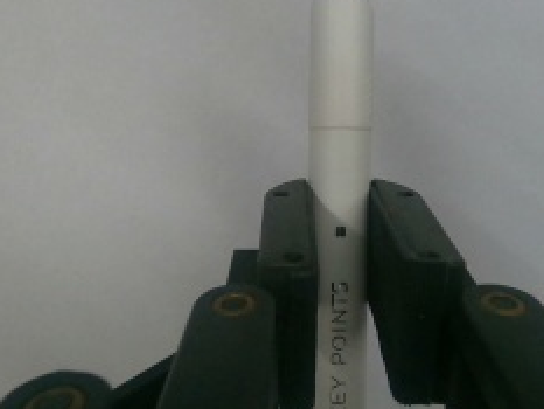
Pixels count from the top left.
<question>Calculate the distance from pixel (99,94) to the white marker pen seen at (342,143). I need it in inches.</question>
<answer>3.6 inches</answer>
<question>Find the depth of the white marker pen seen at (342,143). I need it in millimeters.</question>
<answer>84 millimeters</answer>
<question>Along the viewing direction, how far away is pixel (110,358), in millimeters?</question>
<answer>143 millimeters</answer>
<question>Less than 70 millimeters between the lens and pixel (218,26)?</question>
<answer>No</answer>
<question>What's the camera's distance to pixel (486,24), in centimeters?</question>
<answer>15.2 centimeters</answer>
